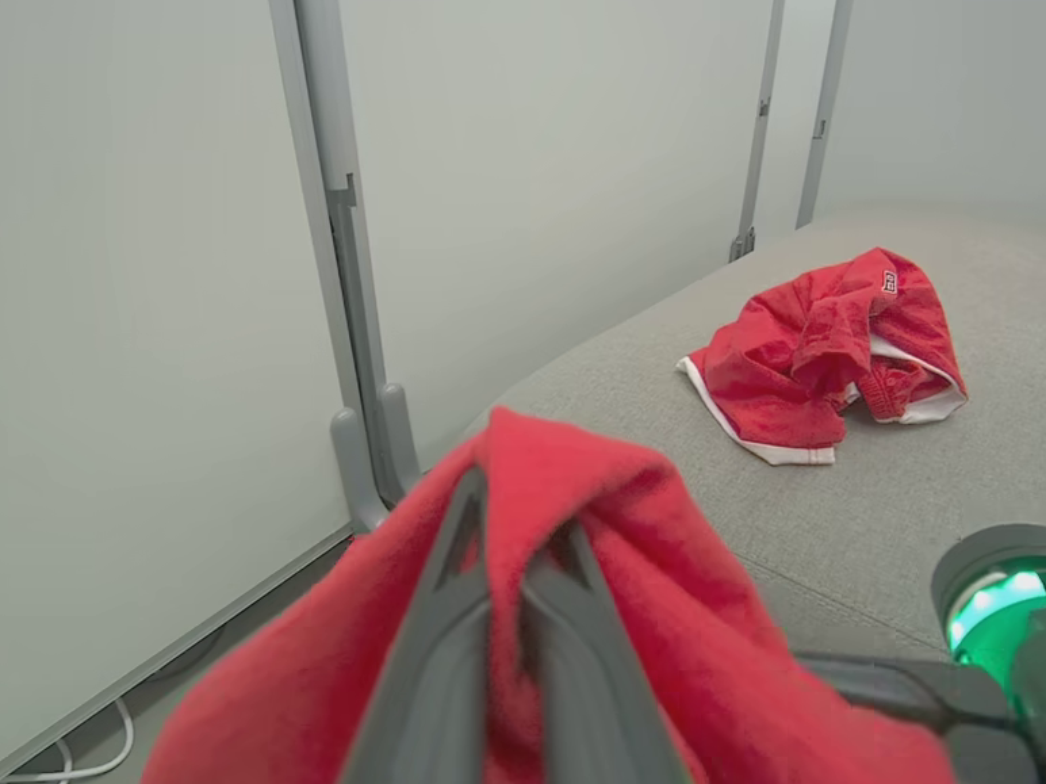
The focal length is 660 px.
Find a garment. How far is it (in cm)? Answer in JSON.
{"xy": [836, 340], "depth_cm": 41.4}
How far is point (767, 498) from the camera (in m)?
0.453
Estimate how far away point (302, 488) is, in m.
0.795
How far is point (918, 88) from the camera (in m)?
1.192
